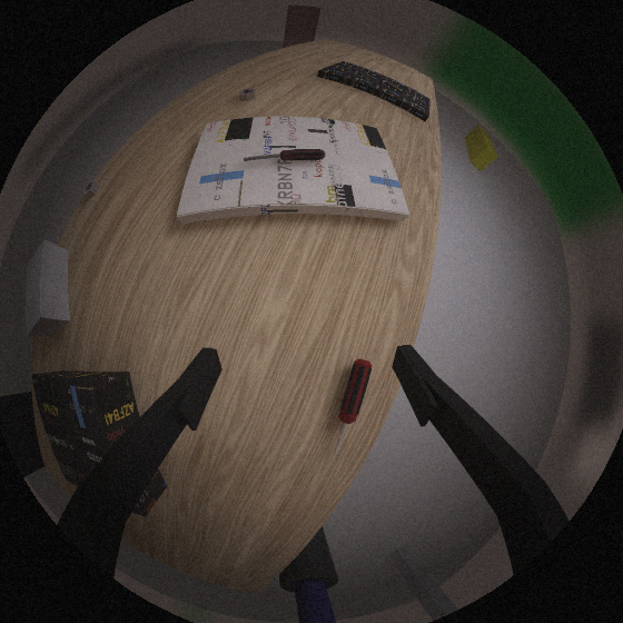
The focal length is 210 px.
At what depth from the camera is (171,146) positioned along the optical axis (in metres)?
0.167

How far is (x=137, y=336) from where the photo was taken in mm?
143

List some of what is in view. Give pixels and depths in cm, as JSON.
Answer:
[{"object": "book", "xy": [290, 184], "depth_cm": 16.4}, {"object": "screwdriver", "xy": [354, 395], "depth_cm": 15.0}, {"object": "nut", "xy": [247, 97], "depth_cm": 18.4}]

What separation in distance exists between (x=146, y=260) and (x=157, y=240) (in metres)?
0.022

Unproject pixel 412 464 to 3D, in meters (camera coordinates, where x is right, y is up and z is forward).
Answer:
(0.573, -0.870, 0.854)

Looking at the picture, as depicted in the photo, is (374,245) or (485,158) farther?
(485,158)

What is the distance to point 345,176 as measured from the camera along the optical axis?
0.174m

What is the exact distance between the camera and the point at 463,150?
4.241 ft

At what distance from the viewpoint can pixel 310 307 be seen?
16.9cm

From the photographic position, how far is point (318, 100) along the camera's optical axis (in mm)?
208

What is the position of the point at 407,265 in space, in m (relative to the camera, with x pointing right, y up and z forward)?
(0.096, 0.046, 0.188)

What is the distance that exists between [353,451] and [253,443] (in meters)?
0.092

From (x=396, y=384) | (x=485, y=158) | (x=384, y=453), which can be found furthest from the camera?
(x=485, y=158)

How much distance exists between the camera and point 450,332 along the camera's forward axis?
96.6cm

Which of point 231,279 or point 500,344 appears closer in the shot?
point 231,279

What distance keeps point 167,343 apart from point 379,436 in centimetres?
102.1

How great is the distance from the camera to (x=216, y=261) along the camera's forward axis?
0.162 meters

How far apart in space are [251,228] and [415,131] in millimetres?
339
